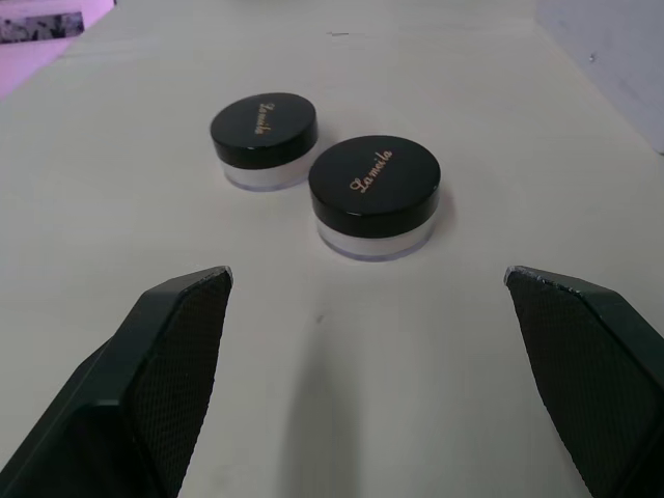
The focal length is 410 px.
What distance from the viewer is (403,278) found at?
0.163 m

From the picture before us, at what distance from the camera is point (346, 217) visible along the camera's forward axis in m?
0.161

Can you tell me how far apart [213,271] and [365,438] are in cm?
7.0

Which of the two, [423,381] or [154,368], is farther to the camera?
[423,381]

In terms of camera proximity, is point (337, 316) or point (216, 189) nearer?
point (337, 316)

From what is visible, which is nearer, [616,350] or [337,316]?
[616,350]

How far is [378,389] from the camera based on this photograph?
0.132 metres

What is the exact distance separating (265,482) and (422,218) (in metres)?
0.108

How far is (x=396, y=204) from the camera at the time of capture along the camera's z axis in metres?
0.158

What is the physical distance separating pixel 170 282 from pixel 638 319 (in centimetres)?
8.6

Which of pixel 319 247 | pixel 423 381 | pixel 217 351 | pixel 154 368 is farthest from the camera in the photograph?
pixel 319 247

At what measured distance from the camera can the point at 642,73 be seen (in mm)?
207

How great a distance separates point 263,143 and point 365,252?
7.5 centimetres

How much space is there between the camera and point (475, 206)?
0.187 meters

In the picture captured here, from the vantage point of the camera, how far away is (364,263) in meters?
0.171

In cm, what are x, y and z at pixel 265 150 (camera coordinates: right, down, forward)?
(-3.2, -4.6, 19.6)

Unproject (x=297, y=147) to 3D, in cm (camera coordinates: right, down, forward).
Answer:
(-1.7, -4.9, 20.2)

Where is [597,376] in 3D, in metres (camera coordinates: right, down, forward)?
(0.044, 0.022, 0.067)

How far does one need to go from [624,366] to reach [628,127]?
0.697 ft

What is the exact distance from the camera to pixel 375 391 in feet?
0.432

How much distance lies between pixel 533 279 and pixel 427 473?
0.063m

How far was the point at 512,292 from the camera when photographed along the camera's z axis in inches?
3.85

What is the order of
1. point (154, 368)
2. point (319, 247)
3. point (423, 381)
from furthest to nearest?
point (319, 247)
point (423, 381)
point (154, 368)
